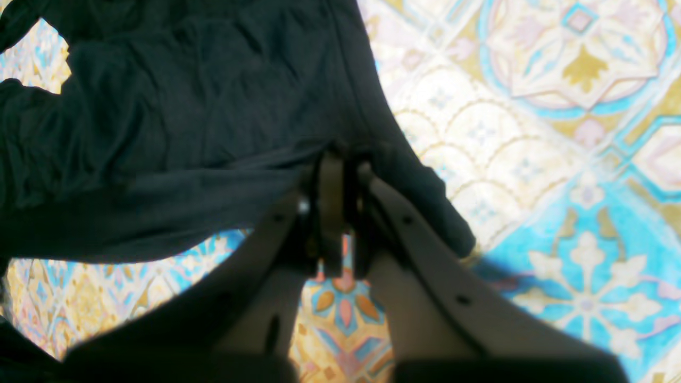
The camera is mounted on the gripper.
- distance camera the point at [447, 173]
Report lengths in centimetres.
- Somewhere near 16.0 centimetres.
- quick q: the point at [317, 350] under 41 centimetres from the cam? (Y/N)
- Y
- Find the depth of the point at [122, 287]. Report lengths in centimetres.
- 27.8 centimetres.
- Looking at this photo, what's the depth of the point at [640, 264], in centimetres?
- Estimated at 13.2 centimetres.
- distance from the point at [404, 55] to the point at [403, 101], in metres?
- Looks like 0.026 metres.
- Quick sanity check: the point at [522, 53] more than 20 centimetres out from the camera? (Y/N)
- N
